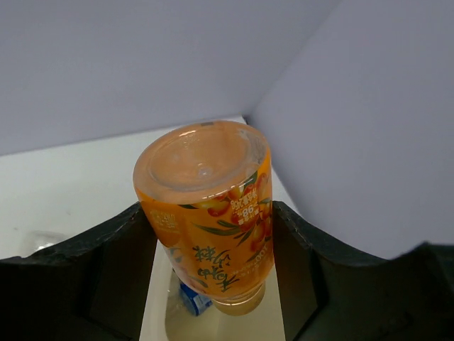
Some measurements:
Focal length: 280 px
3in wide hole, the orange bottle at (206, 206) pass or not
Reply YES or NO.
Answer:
YES
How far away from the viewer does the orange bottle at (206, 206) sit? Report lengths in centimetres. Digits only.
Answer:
10.0
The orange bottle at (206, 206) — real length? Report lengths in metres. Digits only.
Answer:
0.084
